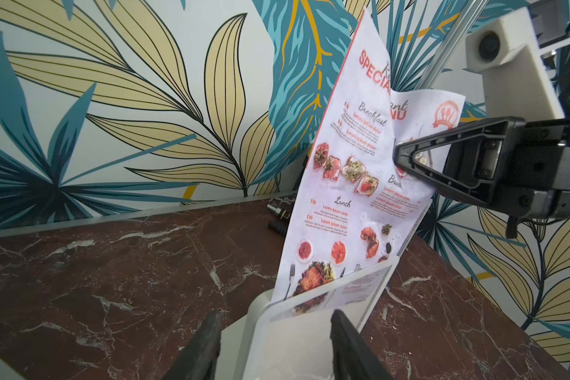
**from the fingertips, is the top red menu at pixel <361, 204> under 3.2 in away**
no

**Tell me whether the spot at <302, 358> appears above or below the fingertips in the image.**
below

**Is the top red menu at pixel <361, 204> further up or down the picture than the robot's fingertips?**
up

